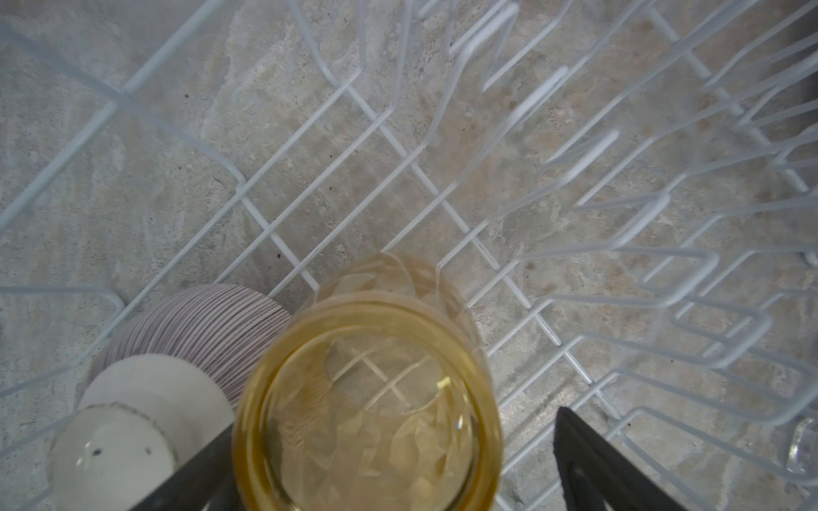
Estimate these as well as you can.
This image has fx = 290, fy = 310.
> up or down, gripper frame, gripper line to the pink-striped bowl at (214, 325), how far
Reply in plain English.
It's 8 mm up.
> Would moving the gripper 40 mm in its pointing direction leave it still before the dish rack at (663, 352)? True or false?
True.
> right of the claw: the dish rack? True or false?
True.
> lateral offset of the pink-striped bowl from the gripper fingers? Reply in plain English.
Maybe 81 mm left.
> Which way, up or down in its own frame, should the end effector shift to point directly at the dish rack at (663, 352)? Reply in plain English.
Go down.
